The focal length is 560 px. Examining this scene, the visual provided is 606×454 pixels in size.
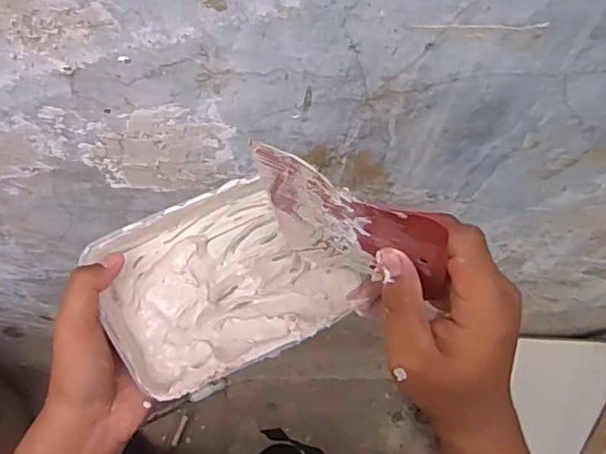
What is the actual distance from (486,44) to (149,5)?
0.716 ft

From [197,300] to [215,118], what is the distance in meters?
0.146

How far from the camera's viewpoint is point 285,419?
1460mm

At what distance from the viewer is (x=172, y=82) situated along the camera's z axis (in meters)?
0.390

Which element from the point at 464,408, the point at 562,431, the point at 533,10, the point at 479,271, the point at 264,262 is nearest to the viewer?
the point at 479,271

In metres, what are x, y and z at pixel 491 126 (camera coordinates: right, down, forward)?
(0.149, -0.081, 0.477)

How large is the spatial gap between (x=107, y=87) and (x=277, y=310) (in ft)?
0.658

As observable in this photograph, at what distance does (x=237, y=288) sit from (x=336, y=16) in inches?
7.58

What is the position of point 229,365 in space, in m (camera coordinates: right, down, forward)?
(-0.050, 0.091, 0.364)

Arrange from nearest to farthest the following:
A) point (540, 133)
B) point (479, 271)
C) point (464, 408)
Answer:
1. point (479, 271)
2. point (464, 408)
3. point (540, 133)

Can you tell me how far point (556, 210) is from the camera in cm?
64.7

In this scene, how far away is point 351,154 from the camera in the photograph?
0.501 meters

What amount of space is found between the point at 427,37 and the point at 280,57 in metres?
0.095

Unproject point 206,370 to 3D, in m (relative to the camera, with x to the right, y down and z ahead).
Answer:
(-0.064, 0.094, 0.360)

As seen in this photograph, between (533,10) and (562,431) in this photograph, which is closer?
(533,10)

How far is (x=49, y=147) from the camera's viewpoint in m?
0.452

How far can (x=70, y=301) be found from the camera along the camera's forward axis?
325 mm

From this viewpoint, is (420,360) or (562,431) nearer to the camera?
(420,360)

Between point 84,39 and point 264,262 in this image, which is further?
point 264,262

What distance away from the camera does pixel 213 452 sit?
1434 millimetres

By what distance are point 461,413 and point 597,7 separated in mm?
254

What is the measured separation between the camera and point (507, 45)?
38.8 centimetres

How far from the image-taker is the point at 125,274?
386 millimetres
